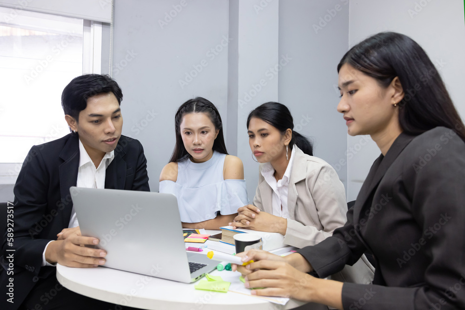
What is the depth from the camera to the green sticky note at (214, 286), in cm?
91.0
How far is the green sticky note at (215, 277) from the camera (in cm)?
97.9
